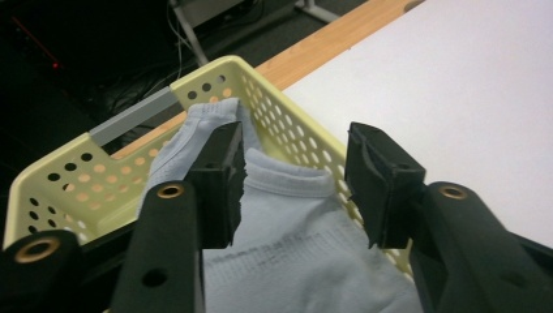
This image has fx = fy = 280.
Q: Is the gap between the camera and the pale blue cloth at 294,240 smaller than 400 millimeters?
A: Yes
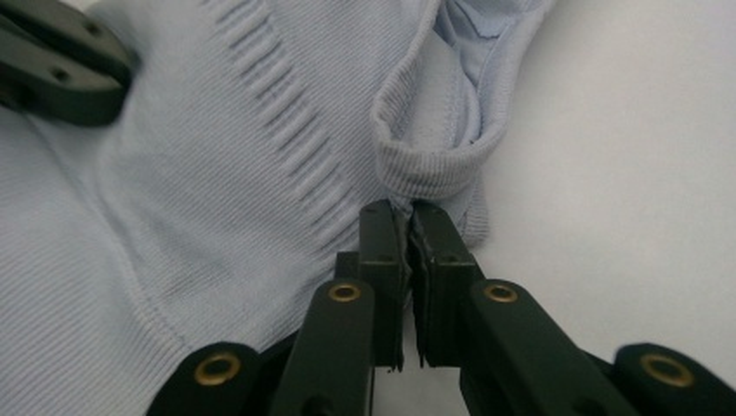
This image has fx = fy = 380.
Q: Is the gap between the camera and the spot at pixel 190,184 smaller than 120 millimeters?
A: Yes
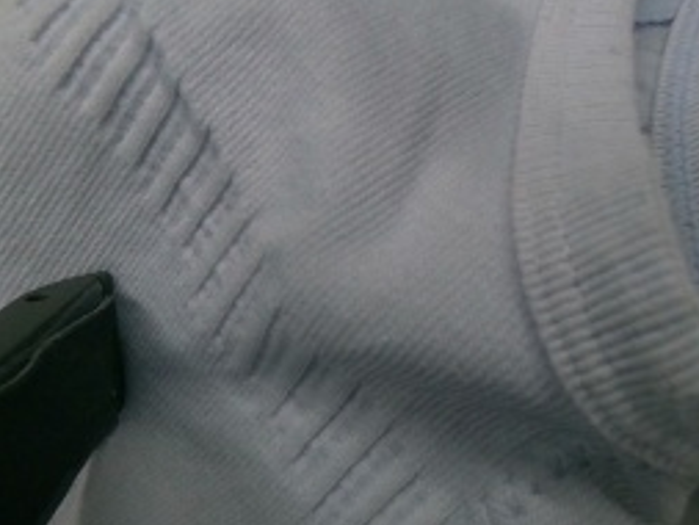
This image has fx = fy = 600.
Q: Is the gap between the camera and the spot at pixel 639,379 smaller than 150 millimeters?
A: Yes
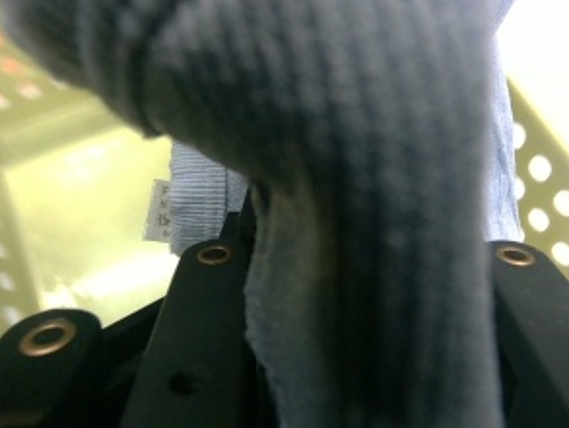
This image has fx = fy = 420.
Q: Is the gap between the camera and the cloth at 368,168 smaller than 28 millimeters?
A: No
